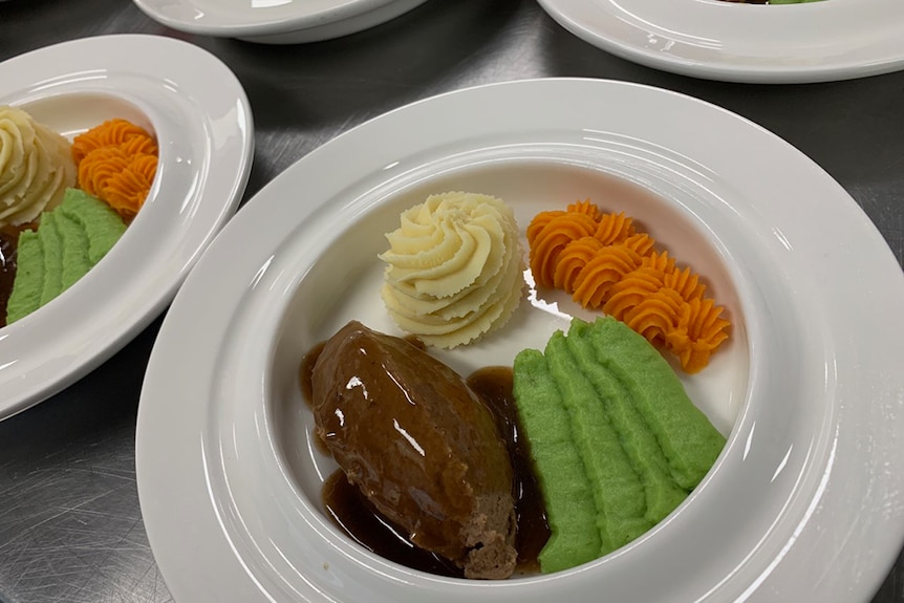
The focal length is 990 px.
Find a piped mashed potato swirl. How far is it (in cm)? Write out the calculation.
Pixel: (453, 268)
Endpoints: (425, 343), (481, 194)
Size in the image = √((481 - 425)² + (343 - 194)²) = 159 px
Real size ≈ 4.5 cm
Depth = focal length · real size / size in the image = 990 · 4.5 / 159 = 28.0 cm
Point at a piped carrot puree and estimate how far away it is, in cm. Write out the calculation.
Pixel: (626, 280)
Endpoints: (534, 217), (720, 343)
Size in the image = √((720 - 534)² + (343 - 217)²) = 225 px
Real size ≈ 6.2 cm
Depth = focal length · real size / size in the image = 990 · 6.2 / 225 = 27.3 cm
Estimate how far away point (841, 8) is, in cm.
29.1
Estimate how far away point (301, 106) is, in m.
0.37
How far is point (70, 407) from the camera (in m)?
0.30
